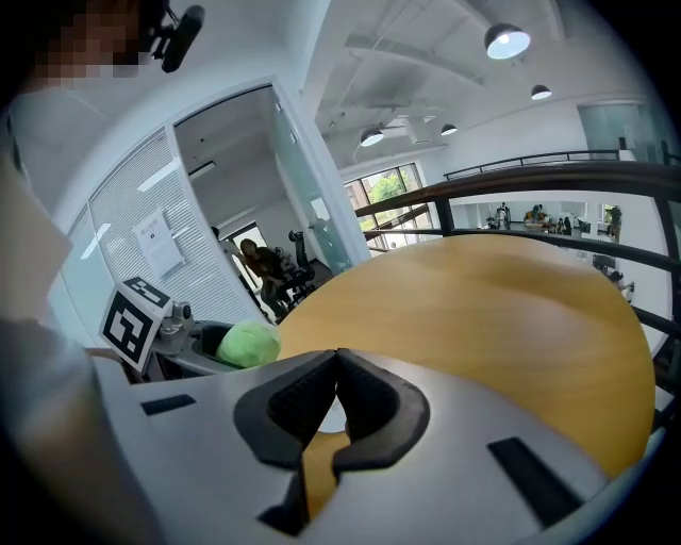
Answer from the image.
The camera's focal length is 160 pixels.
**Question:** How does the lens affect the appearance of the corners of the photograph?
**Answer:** The corners are dark, and the scene is visibly curved by a wide-angle, fisheye-like lens.

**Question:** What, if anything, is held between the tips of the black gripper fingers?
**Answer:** Nothing appears to be held

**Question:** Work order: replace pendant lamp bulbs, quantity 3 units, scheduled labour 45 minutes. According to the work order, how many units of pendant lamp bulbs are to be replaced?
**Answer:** The work order specifies 3 units of pendant lamp bulbs.

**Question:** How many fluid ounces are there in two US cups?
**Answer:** 16 US fluid ounces

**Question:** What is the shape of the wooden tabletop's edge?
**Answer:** The edge of the wooden tabletop is rounded.

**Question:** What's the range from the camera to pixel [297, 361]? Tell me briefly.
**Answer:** 85mm or so.

